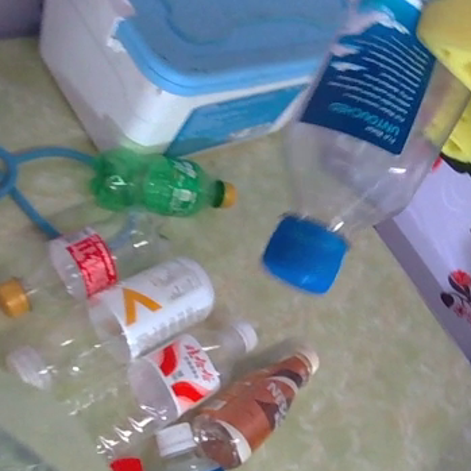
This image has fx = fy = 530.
Trimming the picture from its left side, which would disappear sooner: the amber-brown bottle at (254,404) or the white-labelled bottle at (151,316)?
Answer: The white-labelled bottle
When adding a border on one side to centre the white-labelled bottle at (151,316), which side gets the border, right or left?
Answer: Left
When passing the green bottle at (151,182) over to the amber-brown bottle at (254,404), does the object travel rightward in the photo?
Answer: Yes
To tow the green bottle at (151,182) toward the nearer side edge of the picture, do you pull it left?
Answer: Yes
